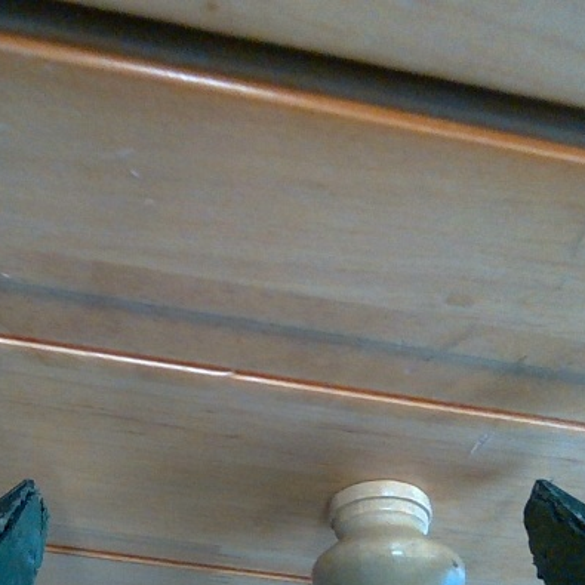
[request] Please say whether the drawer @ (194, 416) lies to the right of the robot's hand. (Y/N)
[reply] N
